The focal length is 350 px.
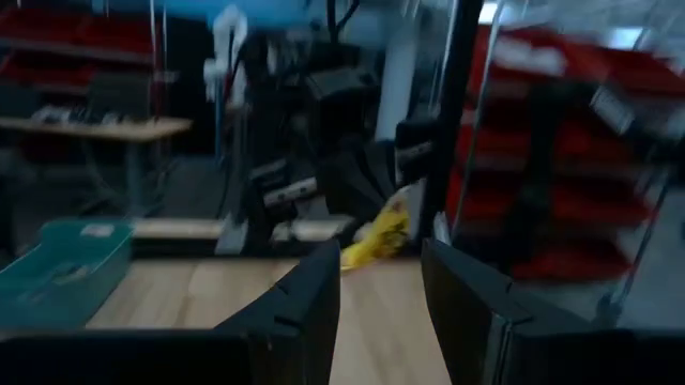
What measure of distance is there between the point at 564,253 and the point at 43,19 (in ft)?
13.554

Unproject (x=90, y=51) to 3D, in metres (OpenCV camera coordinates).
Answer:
(-2.129, -1.203, 2.868)

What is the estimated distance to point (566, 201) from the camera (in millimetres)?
1887

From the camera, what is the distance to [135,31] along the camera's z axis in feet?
9.773

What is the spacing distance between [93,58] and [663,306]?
4.555 meters

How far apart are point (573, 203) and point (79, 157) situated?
3.602 meters

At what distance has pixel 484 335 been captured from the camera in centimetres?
6.7

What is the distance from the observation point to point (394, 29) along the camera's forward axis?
4.167 meters

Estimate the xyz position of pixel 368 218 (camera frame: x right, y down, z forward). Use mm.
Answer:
(19, 19, 282)

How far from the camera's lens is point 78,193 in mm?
2921

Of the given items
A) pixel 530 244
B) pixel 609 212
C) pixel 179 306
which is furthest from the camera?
pixel 609 212

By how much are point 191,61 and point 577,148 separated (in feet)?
10.514

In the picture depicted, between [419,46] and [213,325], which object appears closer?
[213,325]

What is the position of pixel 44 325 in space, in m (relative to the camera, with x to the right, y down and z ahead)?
(-0.399, 0.173, 0.456)

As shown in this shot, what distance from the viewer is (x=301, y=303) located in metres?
0.066

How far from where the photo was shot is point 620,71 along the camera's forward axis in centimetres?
165.1

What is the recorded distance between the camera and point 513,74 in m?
1.489

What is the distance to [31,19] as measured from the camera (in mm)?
2701

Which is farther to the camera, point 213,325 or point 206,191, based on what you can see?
point 206,191

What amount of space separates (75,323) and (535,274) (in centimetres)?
207.3

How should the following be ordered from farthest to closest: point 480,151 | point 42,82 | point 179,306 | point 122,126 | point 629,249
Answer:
1. point 42,82
2. point 122,126
3. point 629,249
4. point 480,151
5. point 179,306

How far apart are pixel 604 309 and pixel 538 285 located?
432 millimetres

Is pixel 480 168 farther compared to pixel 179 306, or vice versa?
pixel 480 168
